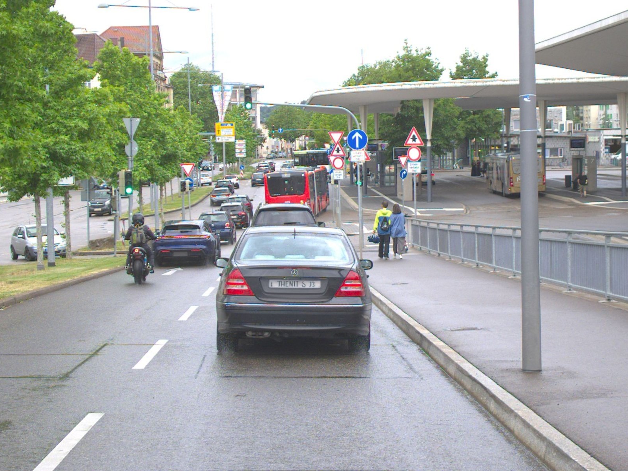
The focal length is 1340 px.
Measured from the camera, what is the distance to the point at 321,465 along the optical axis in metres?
8.23

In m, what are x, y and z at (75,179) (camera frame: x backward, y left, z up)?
(-41.25, 7.33, 1.70)

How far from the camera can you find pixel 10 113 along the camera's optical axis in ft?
87.5

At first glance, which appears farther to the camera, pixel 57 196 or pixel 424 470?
pixel 57 196

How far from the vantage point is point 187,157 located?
6432cm

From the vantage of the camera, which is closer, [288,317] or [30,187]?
[288,317]

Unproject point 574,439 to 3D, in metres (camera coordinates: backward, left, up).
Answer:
(-8.26, -1.60, -1.24)

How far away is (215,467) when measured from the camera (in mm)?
8159

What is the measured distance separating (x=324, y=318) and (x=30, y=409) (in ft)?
13.3

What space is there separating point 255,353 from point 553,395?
16.3ft

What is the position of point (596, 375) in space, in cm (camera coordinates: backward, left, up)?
(-1124, -235, -116)

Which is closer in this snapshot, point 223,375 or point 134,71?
point 223,375

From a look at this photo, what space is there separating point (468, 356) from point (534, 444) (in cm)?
448

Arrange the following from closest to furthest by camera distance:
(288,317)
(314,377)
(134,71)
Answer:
(314,377)
(288,317)
(134,71)

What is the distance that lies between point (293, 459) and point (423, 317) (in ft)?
31.7

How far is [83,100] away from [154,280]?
318 inches

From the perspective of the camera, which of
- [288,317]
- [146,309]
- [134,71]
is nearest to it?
[288,317]

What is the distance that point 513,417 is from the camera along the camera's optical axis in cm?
966

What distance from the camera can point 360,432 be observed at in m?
9.53

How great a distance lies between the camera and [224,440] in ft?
29.9

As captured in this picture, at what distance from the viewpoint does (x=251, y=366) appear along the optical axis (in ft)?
44.1

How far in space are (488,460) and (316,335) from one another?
5359 mm

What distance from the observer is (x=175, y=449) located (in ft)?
28.8
